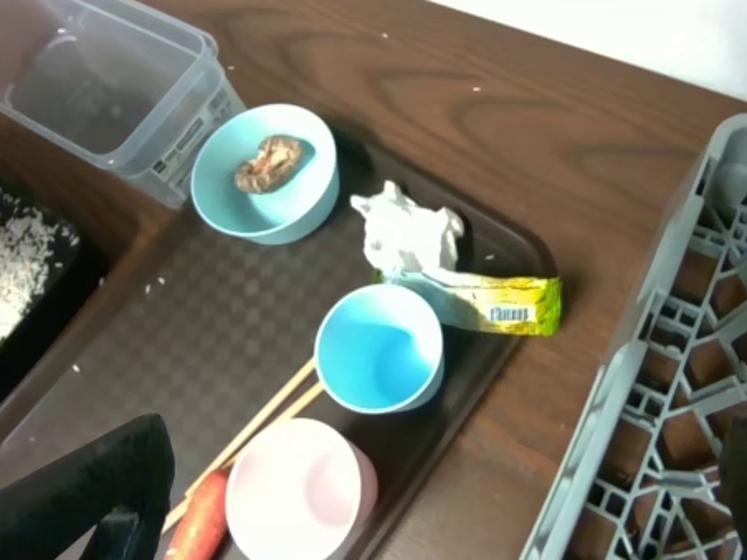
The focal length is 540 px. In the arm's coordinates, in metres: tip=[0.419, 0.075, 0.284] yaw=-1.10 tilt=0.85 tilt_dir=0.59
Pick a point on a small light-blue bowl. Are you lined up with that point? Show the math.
Small light-blue bowl: pixel (276, 217)
Going straight down, the gripper lands at: (508, 487)
Gap right in the image ~ -0.189 m
Gap up in the image ~ 0.212 m
Image right, in the arm's axes = (cos(yaw), sin(yaw)) = (cos(-1.10), sin(-1.10)) = (0.454, -0.891)
Image up, in the arm's axes = (-sin(yaw), cos(yaw)) = (0.891, 0.454)
Move = gap right * image right + gap up * image up = -0.189 * (0.454, -0.891) + 0.212 * (0.891, 0.454) = (0.103, 0.265) m
New position = tip + move = (0.419, 0.075) + (0.103, 0.265) = (0.522, 0.340) m
Length of the move = sqrt(0.103**2 + 0.265**2) = 0.284 m
Lined up (within 0.02 m)? 0.284 >= 0.02, so no
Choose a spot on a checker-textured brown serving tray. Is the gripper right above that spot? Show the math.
Checker-textured brown serving tray: pixel (195, 341)
Going straight down, the gripper lands at: (508, 487)
Gap right in the image ~ -0.245 m
Gap up in the image ~ 0.106 m
Image right, in the arm's axes = (cos(yaw), sin(yaw)) = (cos(-1.10), sin(-1.10)) = (0.454, -0.891)
Image up, in the arm's axes = (-sin(yaw), cos(yaw)) = (0.891, 0.454)
Move = gap right * image right + gap up * image up = -0.245 * (0.454, -0.891) + 0.106 * (0.891, 0.454) = (-0.017, 0.266) m
New position = tip + move = (0.419, 0.075) + (-0.017, 0.266) = (0.402, 0.341) m
Length of the move = sqrt((-0.017)**2 + 0.266**2) = 0.267 m
Lined up (within 0.02 m)? 0.267 >= 0.02, so no
